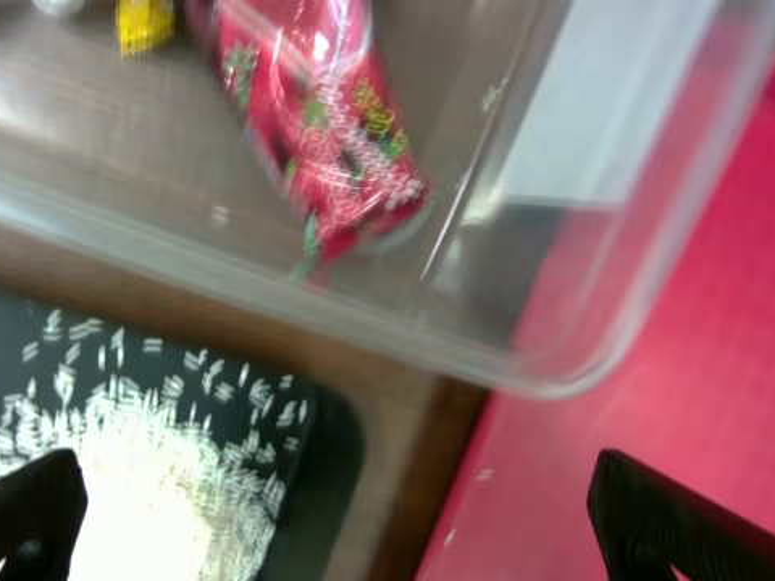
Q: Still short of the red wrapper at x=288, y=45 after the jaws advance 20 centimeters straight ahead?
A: no
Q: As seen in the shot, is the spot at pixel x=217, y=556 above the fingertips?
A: No.
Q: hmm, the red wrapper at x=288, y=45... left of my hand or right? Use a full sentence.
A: The lateral correction needed for the red wrapper at x=288, y=45 is to the left.
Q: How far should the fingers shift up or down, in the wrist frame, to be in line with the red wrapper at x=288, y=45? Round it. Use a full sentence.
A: Aligning the fingers with the red wrapper at x=288, y=45, as seen in the wrist camera, takes a vertical move of 7 centimeters up.
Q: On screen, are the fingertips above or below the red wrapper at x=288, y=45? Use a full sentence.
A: In the photo, the fingertips are below the red wrapper at x=288, y=45.
